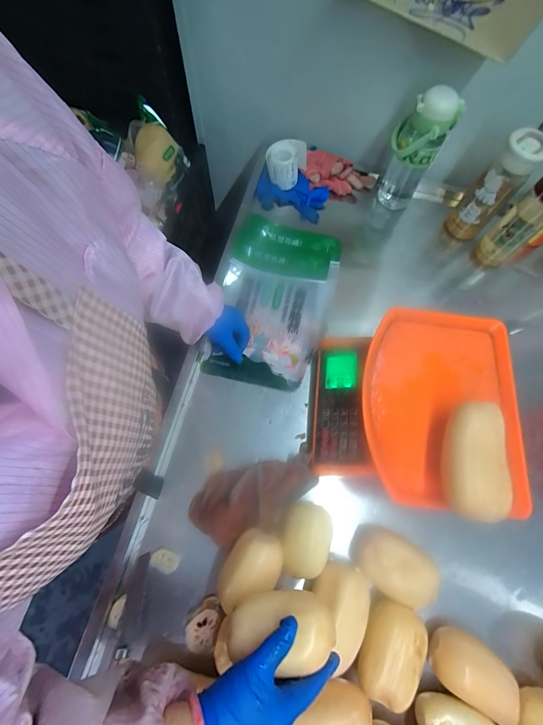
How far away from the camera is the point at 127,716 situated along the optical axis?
0.287 metres

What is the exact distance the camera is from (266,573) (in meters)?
0.417

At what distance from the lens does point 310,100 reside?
726 millimetres

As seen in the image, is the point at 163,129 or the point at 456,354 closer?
the point at 456,354

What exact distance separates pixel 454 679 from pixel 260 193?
0.896 m

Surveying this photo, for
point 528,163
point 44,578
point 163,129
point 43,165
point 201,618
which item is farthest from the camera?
point 163,129

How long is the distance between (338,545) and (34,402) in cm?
57.3

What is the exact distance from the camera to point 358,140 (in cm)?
76.3

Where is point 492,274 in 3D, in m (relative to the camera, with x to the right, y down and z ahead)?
(0.519, -0.206, 0.759)

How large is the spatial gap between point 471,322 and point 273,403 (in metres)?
0.350

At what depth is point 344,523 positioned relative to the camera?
0.621 meters

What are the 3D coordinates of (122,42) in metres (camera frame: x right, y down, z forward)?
(-0.286, -0.612, 0.620)

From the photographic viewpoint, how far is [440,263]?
81.0 centimetres

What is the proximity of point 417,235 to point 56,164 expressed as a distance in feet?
2.491

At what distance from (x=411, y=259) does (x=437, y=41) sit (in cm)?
43.2

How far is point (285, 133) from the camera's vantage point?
803mm

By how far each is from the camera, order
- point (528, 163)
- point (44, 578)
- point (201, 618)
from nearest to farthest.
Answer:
1. point (44, 578)
2. point (201, 618)
3. point (528, 163)

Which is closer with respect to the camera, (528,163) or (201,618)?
(201,618)

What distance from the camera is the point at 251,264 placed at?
672 mm

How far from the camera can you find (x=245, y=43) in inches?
25.55

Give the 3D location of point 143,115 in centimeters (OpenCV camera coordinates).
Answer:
(-27.4, -52.8, 69.3)

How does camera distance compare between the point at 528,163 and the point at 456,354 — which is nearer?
the point at 456,354

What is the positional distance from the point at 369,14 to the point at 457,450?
0.670 m
